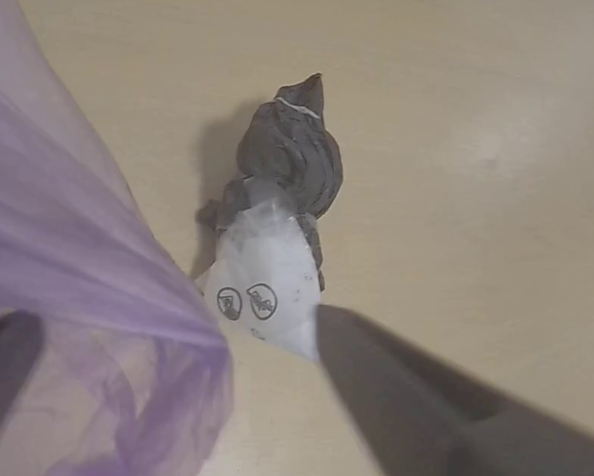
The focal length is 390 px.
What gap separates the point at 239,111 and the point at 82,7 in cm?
22.1

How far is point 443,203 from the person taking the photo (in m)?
0.47

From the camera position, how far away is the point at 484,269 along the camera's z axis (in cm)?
46.5

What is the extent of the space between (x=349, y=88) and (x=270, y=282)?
11.38 inches

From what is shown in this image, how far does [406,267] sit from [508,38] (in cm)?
55.0

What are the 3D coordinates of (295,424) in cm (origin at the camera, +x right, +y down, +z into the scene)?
(0.5, 15.2, 33.0)

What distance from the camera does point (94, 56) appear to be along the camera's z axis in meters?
0.33

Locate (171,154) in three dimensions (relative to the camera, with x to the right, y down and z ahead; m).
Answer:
(-0.113, -0.074, 0.343)

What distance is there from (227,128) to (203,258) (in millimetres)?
132

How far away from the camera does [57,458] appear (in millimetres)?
243

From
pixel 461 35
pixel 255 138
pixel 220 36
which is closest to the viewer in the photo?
pixel 255 138

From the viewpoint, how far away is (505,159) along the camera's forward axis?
544 millimetres

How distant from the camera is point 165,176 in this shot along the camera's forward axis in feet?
1.10

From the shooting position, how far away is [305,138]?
0.28 m

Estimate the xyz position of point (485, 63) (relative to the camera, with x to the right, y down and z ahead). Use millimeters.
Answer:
(326, -260, 607)

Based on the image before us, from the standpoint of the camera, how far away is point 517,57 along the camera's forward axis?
66.5 centimetres

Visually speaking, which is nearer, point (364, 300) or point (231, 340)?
point (231, 340)

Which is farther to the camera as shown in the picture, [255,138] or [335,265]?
[335,265]

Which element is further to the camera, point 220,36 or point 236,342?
point 220,36

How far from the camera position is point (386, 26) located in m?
0.53

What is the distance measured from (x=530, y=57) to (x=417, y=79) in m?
0.36

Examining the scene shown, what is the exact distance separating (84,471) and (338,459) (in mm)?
199

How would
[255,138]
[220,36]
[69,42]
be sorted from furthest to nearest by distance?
[220,36] → [69,42] → [255,138]
